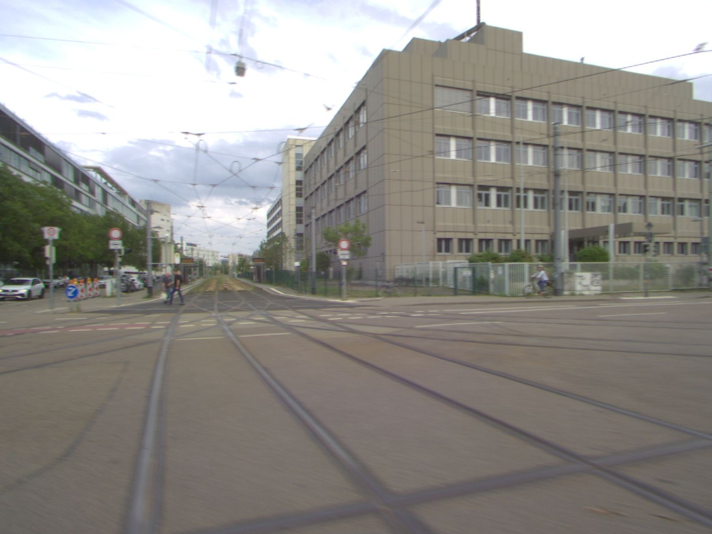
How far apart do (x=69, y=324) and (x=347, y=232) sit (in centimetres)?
1837

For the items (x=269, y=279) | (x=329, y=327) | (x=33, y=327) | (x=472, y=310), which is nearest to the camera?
(x=329, y=327)

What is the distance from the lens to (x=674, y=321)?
12.8 metres

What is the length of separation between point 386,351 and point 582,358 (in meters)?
3.39

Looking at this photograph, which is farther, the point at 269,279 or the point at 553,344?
the point at 269,279

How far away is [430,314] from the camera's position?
1568 cm

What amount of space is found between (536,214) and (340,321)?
3908 cm

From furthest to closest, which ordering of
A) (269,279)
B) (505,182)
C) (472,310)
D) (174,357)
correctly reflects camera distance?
1. (269,279)
2. (505,182)
3. (472,310)
4. (174,357)

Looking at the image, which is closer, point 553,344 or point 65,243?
point 553,344

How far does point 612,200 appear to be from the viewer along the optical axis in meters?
50.3

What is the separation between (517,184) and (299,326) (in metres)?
39.5

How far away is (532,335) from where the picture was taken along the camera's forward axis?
10136 mm

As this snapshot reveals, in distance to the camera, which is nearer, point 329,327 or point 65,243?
point 329,327

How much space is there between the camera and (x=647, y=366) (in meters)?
6.57

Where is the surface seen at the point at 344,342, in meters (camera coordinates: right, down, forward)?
(-0.25, 1.59, 9.49)

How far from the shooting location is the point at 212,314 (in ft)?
55.8

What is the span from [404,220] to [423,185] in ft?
12.9

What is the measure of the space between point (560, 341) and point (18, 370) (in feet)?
32.9

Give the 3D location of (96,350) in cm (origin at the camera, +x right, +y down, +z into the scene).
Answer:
(-525, 163, 893)

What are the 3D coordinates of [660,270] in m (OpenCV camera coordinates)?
(24.32, 0.25, 34.50)

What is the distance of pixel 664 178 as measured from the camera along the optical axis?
5241 centimetres

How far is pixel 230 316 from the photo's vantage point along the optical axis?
16.1 meters

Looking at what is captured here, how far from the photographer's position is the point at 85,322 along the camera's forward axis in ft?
48.1
